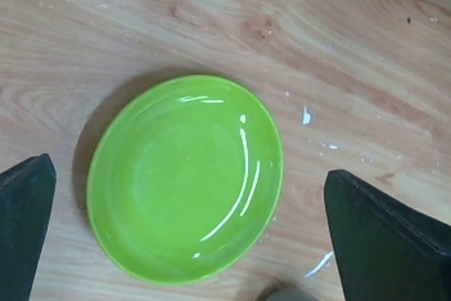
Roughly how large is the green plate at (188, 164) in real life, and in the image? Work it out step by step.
Actual span ≈ 14.9 cm
Opposite edges: (185, 77), (185, 282)
Span in pixels = 282 - 77 = 205 px
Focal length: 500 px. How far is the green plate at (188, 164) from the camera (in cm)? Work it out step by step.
Distance from the camera = focal length × actual span / span in pixels = 500 × 14.9 / 205 = 36.3 cm
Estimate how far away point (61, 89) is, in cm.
31.6
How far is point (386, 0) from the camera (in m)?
0.422
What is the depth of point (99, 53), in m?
0.323
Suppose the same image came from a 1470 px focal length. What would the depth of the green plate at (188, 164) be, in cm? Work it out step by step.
Distance from the camera = focal length × actual span / span in pixels = 1470 × 14.9 / 205 = 106.8 cm
